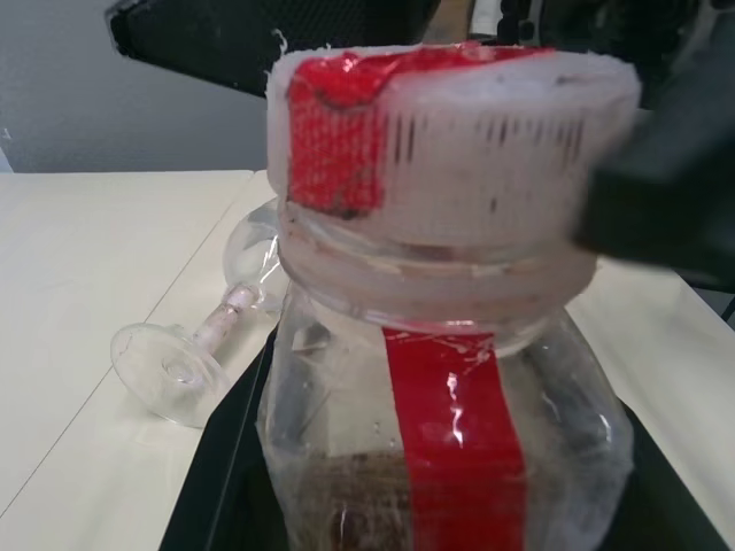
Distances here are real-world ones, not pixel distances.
[request] How far do you reckon pixel (358, 160) is from pixel (69, 437)? Tell me briefly.
[reply] About 10.1 in, straight-line.
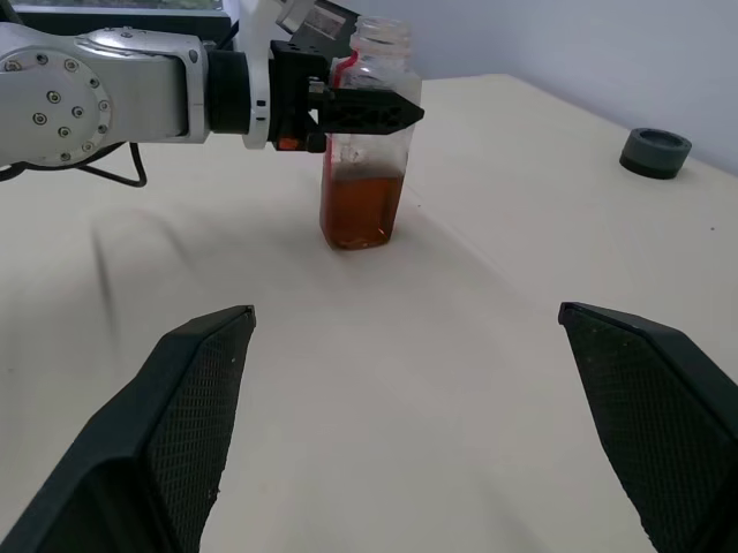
[request] How far do you reckon the drink at pixel (363, 210) is from pixel (191, 59)? Tell me briefly.
[reply] About 5.9 in, straight-line.
